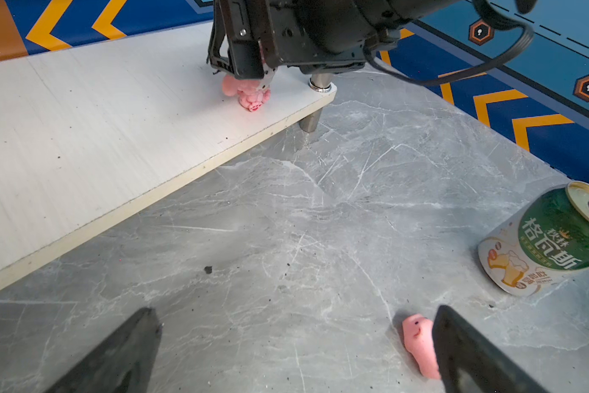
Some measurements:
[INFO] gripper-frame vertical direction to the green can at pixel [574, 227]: down
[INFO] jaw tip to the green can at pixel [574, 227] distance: 273 millimeters
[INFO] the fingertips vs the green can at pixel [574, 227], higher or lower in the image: lower
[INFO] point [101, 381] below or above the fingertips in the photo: below
